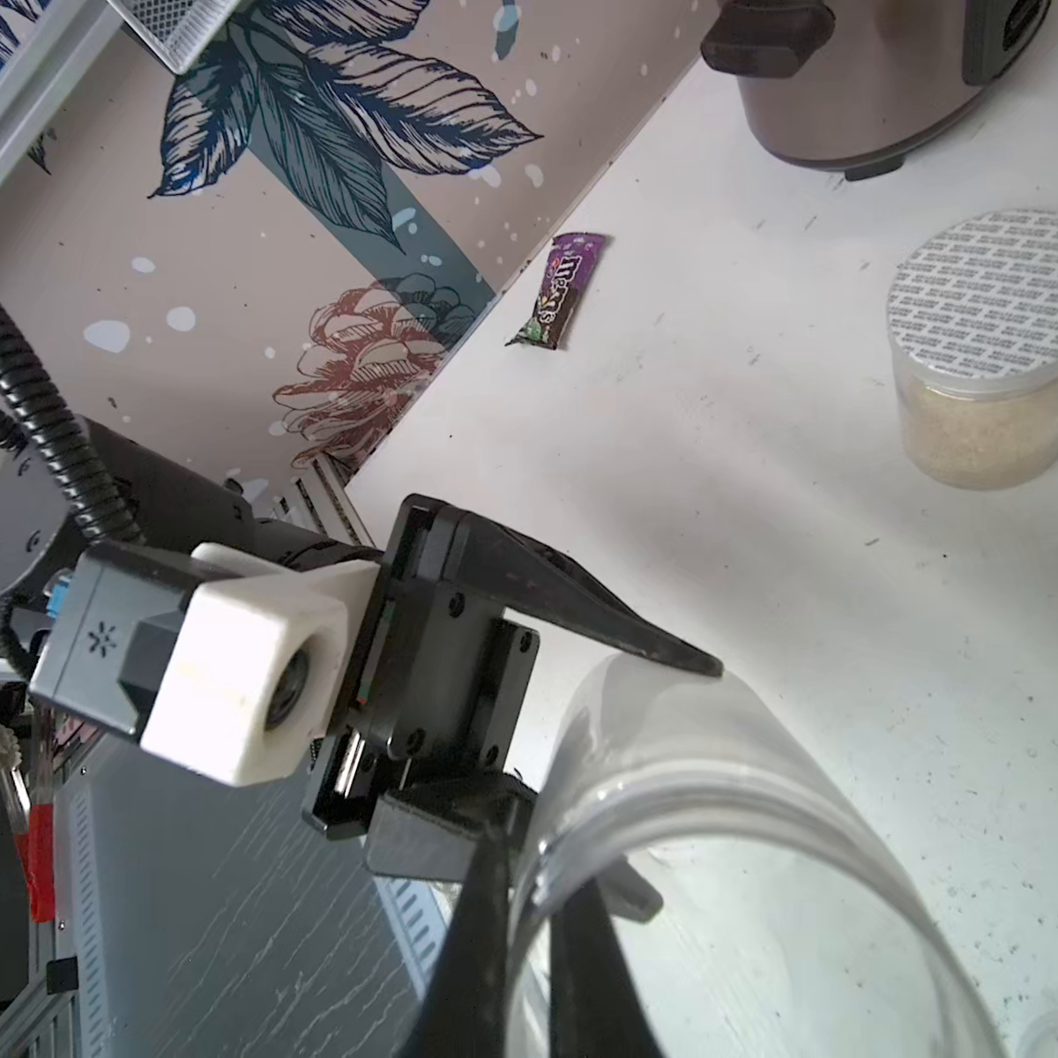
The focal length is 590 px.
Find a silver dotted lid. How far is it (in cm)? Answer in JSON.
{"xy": [1002, 299], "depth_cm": 26.3}
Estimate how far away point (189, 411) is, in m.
0.611
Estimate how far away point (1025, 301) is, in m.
0.257
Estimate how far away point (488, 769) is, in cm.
21.4
